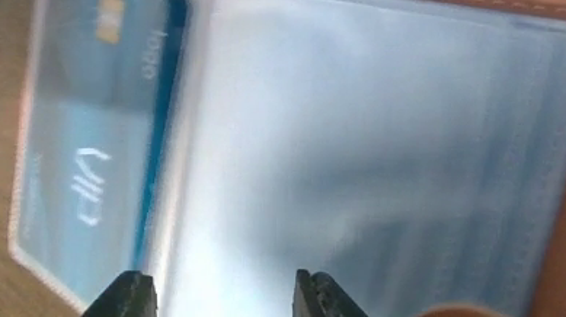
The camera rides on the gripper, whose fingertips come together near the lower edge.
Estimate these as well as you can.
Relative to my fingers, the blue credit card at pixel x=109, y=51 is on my left.
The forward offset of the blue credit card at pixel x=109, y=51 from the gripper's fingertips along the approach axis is 60 millimeters.
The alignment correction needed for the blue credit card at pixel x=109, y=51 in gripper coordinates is 28 millimeters to the left and 23 millimeters up.
